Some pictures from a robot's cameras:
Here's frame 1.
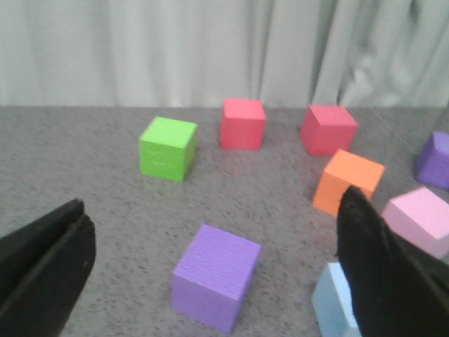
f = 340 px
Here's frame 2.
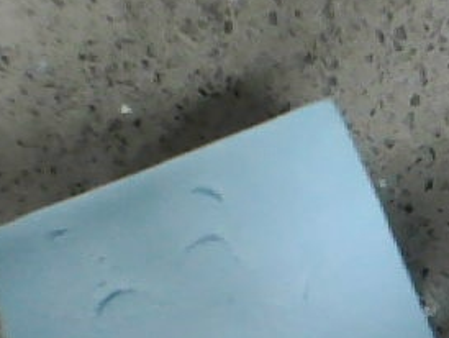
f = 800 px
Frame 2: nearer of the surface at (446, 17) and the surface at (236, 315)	the surface at (236, 315)
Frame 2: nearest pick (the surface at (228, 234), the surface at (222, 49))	the surface at (228, 234)
